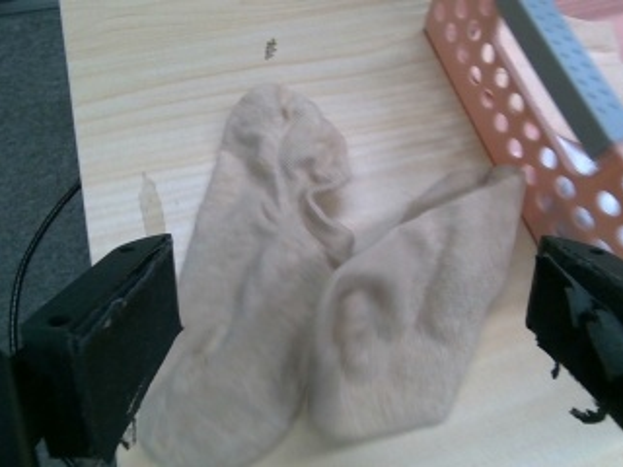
Measure longest side of the beige sock at pixel column 409, row 292. (Unit: mm) No need to be exact.
140 mm
Which sits closer to the camera, the pink basket or the beige sock at pixel column 409, row 292, in this frame?
the pink basket
Test: the beige sock at pixel column 409, row 292 width greater than 50 mm?
yes
